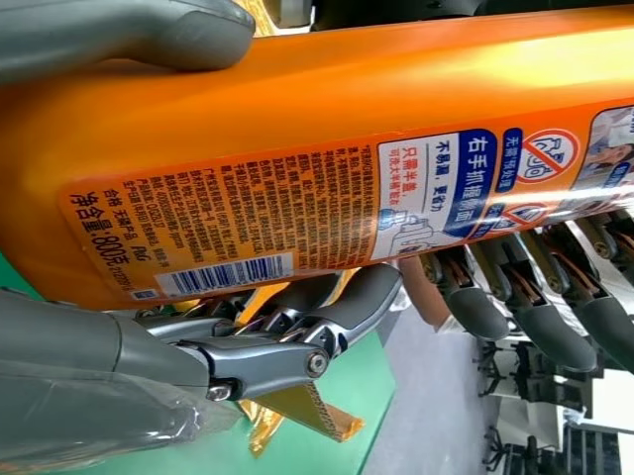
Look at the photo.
From where the picture was taken, point (171, 170) is about 4 inches away.
Point (101, 121) sits 4 inches from the camera.
Along the camera's viewing axis, point (322, 105) is 4 inches out.
From the lens, point (475, 89) is about 4 inches away.
Relative to the camera, point (416, 110) sits at a depth of 4 inches.
From the viewpoint of this photo, point (350, 154) is 4 inches away.
The estimated depth of point (158, 131) from the camera is 4 inches.
